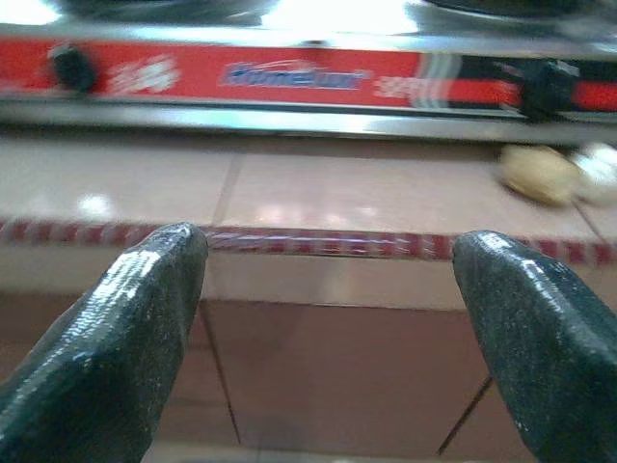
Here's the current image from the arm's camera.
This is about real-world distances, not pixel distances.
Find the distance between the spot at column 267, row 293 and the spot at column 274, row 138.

15.8 cm.

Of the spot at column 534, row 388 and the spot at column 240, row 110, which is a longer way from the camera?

The spot at column 240, row 110.

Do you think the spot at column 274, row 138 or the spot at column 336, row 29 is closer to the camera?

The spot at column 336, row 29.

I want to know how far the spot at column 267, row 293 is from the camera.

32.8 cm.

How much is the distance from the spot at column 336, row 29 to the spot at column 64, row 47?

23.9 cm.

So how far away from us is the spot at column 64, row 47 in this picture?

34.0 cm.

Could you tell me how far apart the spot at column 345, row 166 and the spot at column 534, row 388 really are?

29.8 cm.

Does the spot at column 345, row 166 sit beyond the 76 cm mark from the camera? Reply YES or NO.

NO.

